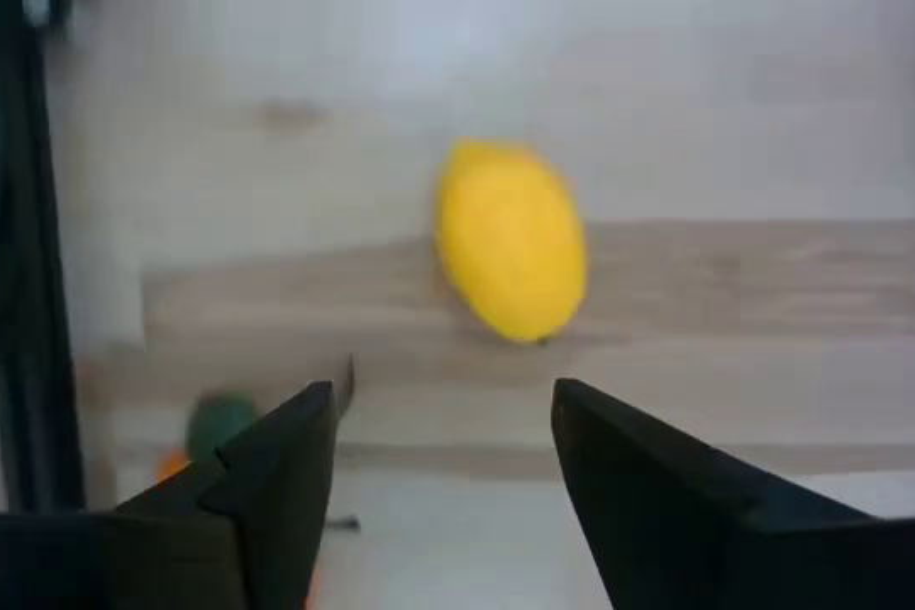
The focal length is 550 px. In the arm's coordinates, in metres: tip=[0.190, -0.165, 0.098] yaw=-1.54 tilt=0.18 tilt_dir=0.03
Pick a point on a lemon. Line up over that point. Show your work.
Lemon: at (510, 238)
Where the gripper would land: (420, 310)
Error right in the image: about 0.027 m
Error up in the image: about 0.030 m
Image right, in the arm's axes = (cos(yaw), sin(yaw)) = (cos(-1.54), sin(-1.54)) = (0.031, -1.000)
Image up, in the arm's axes = (-sin(yaw), cos(yaw)) = (1.000, 0.031)
Move = error right * image right + error up * image up = 0.027 * (0.031, -1.000) + 0.030 * (1.000, 0.031) = (0.031, -0.026) m
Target = tip + move = (0.190, -0.165) + (0.031, -0.026) = (0.221, -0.191) m
Length of the move = sqrt(0.031^2 + (-0.026)^2) = 0.040 m
Lined up to begin with (within 0.02 m)? 0.040 >= 0.02, so no
